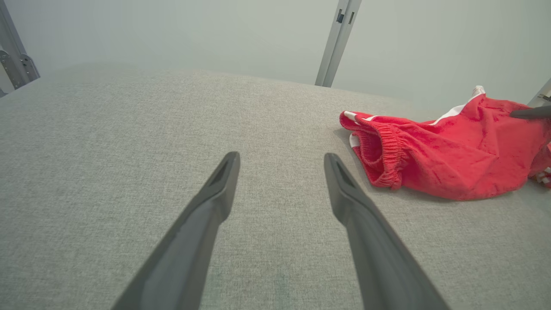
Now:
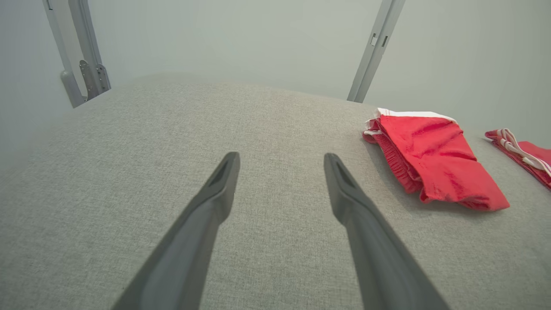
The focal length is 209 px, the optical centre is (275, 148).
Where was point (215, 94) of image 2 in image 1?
[152, 86]
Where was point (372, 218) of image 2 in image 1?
on the gripper
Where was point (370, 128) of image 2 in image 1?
[338, 119]
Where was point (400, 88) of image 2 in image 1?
[368, 69]
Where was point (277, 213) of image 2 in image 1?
[222, 248]
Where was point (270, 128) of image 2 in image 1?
[220, 127]
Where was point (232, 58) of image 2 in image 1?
[184, 39]
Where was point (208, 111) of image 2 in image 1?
[139, 109]
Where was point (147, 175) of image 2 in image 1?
[42, 212]
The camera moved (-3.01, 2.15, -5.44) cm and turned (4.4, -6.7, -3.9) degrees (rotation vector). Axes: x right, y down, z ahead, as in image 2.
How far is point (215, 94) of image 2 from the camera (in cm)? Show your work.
Same point in image 1: (152, 86)
Lens distortion: small
With the camera's turn undone = (152, 86) rotated by (-4.4, 6.7, 3.9) degrees = (188, 99)
Disparity in x = 188 - 215 = -27 px
Pixels from centre = 188 - 275 = -87 px
Depth = (focal length * move right - pixels from centre * move ahead) / disparity = (209 * (-3.01) - (-87) * (-5.44)) / (-27) = (-629.09 - 473.28) / (-27) = -1102.37 / (-27) = 40.8 cm
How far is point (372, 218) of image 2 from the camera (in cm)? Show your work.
Same point in image 1: it moves with the camera, so can't triangulate
Depth by eye: about 6.9 cm
